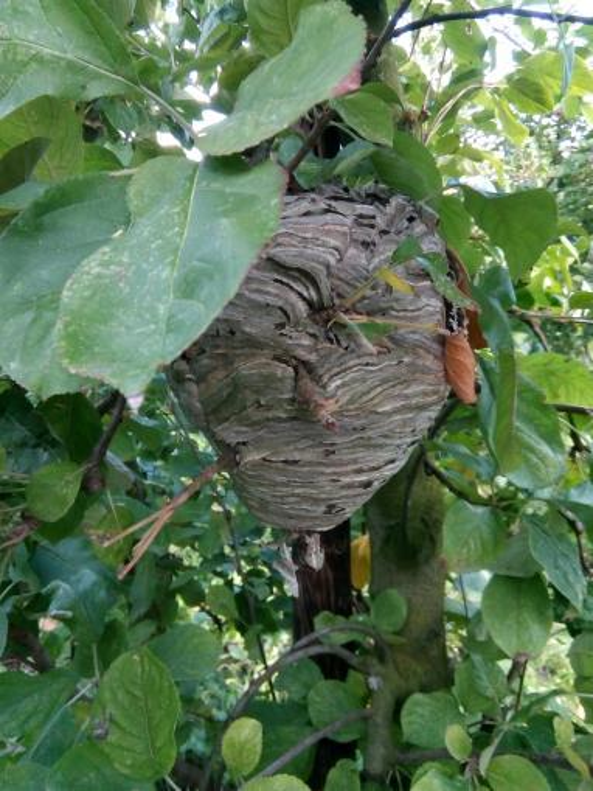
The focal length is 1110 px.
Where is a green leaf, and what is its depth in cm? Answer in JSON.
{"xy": [168, 266], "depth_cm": 45.5}
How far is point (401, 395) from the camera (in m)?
0.712
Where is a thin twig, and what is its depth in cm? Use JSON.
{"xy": [286, 662], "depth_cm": 86.7}
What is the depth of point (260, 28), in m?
0.628
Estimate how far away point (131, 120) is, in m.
0.853
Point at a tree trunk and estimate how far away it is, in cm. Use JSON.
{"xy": [421, 592], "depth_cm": 94.4}
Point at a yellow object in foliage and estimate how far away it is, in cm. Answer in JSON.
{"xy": [360, 561], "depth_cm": 111.2}
